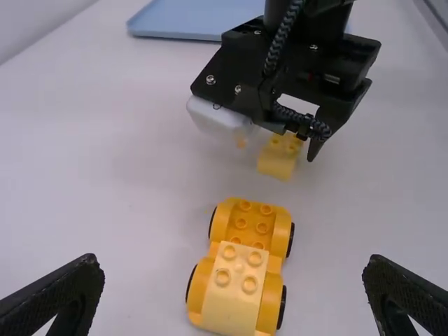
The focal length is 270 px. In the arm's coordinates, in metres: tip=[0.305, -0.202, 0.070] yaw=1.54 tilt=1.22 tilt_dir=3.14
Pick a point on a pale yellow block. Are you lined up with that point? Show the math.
Pale yellow block: at (232, 302)
Spot straight below the gripper: (241, 327)
Error right in the picture ≈ -0.003 m
Error up in the picture ≈ 0.012 m
Picture right, in the arm's axes = (cos(yaw), sin(yaw)) = (cos(1.54), sin(1.54)) = (0.031, 1.000)
Picture up, in the arm's axes = (-sin(yaw), cos(yaw)) = (-1.000, 0.031)
Move = error right × picture right + error up × picture up = -0.003 × (0.031, 1.000) + 0.012 × (-1.000, 0.031) = (-0.012, -0.003) m
New position = tip + move = (0.305, -0.202) + (-0.012, -0.003) = (0.293, -0.205) m
Distance to move = √((-0.012)² + (-0.003)²) = 0.012 m
Lined up (within 0.02 m)? 0.012 < 0.02, so yes
